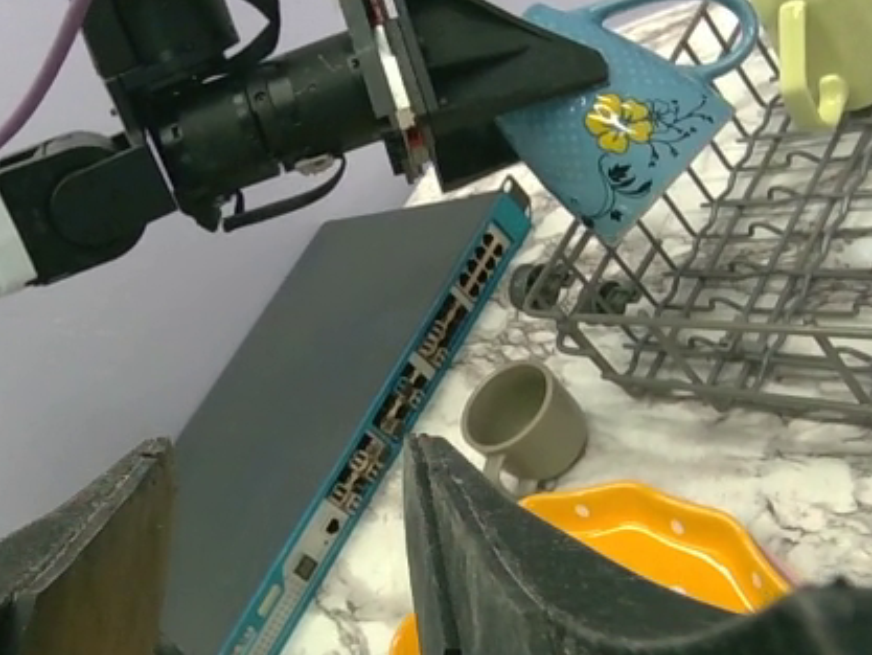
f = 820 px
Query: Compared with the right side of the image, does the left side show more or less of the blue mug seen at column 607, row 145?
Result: Less
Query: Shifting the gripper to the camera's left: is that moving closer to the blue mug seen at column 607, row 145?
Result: No
